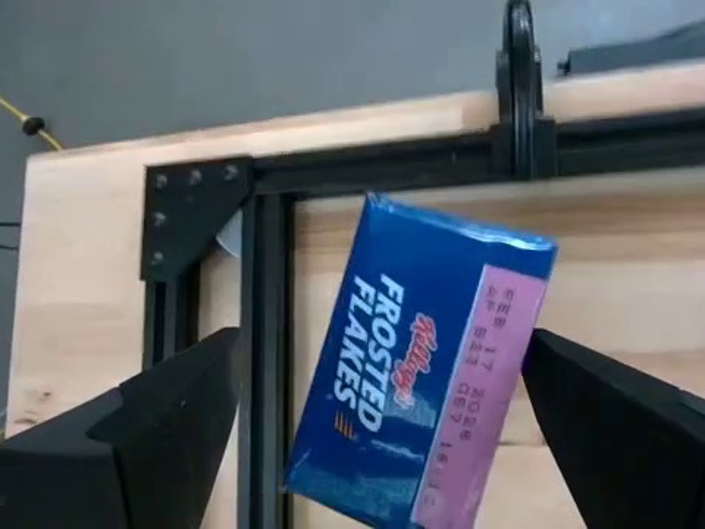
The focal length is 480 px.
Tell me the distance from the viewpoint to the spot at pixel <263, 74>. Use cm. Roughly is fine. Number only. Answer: 127
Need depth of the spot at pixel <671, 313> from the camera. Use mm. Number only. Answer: 195
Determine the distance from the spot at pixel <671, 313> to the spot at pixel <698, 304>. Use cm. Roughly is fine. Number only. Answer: 1
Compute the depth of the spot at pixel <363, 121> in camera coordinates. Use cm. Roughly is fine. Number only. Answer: 23
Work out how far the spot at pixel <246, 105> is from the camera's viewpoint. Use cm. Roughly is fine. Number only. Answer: 127
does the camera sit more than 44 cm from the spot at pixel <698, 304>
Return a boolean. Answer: False
